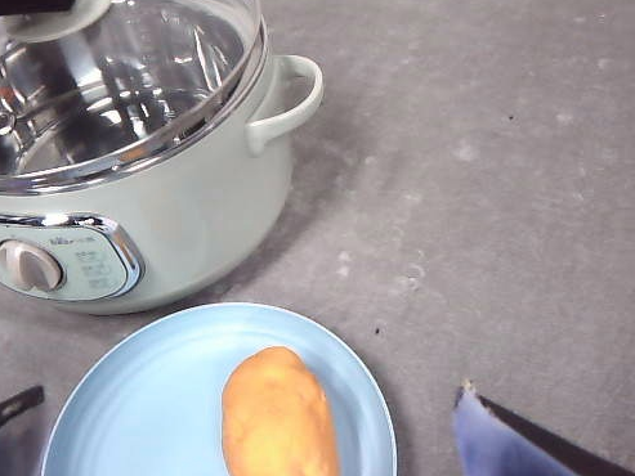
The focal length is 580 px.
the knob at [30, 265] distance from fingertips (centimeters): 25.4
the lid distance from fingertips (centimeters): 39.4
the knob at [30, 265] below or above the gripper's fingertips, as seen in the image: above
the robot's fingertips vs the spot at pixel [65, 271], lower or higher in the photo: lower
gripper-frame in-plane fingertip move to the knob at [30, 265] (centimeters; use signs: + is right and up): (-13.3, -3.9)
